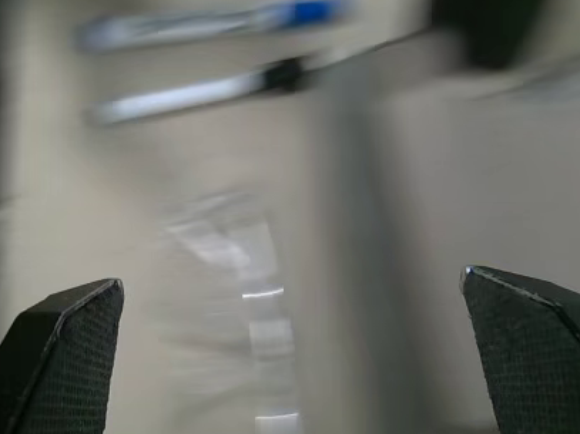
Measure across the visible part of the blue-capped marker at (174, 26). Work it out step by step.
Real size ~ 13.6 cm
Edges: (80, 37), (349, 7)
Size in the image = sqrt((349 - 80)**2 + (37 - 7)**2) = 271 px
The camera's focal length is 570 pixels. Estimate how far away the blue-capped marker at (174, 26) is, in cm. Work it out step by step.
Depth = focal length * real size / size in the image = 570 * 13.6 / 271 = 28.6 cm
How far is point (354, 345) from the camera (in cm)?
19.7
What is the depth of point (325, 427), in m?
0.186
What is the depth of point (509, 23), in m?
0.232
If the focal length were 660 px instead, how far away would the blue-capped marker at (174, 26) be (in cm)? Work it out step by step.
Depth = focal length * real size / size in the image = 660 * 13.6 / 271 = 33.1 cm
